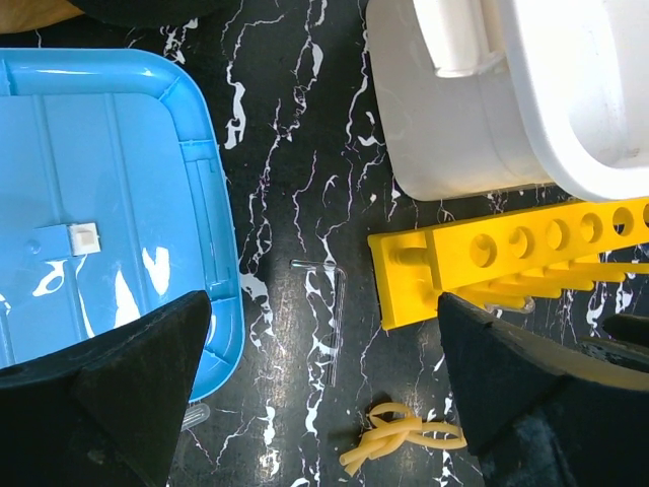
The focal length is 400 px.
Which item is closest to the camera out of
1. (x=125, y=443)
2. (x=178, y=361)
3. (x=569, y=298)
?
(x=125, y=443)

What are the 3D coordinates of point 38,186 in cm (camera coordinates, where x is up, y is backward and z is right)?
(3.9, -25.1, -18.5)

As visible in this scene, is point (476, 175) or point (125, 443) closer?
point (125, 443)

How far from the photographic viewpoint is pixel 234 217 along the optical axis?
0.297 meters

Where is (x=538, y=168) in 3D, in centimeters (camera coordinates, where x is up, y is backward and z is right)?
(3.9, -19.7, 10.7)

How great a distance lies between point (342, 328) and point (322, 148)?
0.477ft

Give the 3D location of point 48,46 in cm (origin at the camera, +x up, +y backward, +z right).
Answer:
(13.6, -26.4, -18.7)

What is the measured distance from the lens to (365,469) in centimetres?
32.1

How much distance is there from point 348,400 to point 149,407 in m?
0.244

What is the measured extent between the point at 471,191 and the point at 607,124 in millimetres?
254

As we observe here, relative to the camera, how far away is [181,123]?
28.0cm

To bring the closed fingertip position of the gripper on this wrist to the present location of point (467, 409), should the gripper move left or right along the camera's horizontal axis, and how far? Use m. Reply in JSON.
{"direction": "right", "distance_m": 0.044}

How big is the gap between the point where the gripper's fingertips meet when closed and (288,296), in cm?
16.1

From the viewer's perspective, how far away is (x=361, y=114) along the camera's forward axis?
330 millimetres

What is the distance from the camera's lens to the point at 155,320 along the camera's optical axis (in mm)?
107

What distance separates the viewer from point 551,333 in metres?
0.383

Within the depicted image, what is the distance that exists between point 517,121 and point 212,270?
8.29 inches

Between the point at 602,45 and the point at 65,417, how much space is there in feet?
1.760

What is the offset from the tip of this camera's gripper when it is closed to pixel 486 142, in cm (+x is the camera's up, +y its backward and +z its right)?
(7.7, -6.6, 9.0)

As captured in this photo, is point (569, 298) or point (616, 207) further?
point (569, 298)

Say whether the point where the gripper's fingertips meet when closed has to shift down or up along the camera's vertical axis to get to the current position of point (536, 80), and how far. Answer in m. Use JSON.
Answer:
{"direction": "up", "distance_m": 0.087}

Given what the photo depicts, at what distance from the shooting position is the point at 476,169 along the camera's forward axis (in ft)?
0.778

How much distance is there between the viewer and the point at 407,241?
32.1cm

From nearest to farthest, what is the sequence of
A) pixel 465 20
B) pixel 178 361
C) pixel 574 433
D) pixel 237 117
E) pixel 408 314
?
pixel 574 433 < pixel 178 361 < pixel 465 20 < pixel 237 117 < pixel 408 314

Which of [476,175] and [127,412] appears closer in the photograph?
[127,412]

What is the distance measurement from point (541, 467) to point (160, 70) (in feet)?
0.982

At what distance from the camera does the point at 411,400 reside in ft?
1.100
